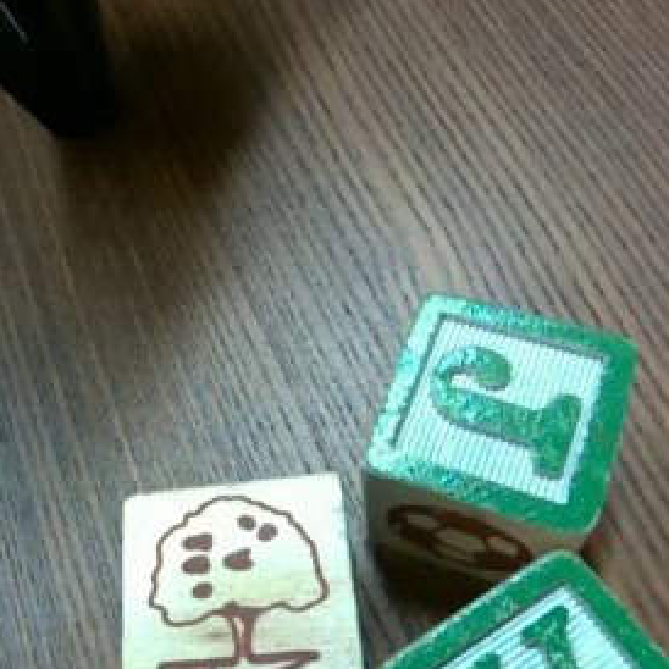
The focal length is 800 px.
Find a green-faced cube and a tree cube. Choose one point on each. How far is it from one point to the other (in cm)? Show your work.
Green-faced cube: at (506, 408), depth ≈ 10.5 cm
Tree cube: at (240, 594), depth ≈ 9.9 cm
Offset across the image ≈ 4.2 cm
Depth offset = 10.5 − 9.9 = 0.6 cm
Distance = √(offset across the image² + depth offset²) = √(4.2² + 0.6²) = 4.2 cm
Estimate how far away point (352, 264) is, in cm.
15.5
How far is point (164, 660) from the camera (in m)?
0.10
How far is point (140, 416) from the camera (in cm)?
14.9
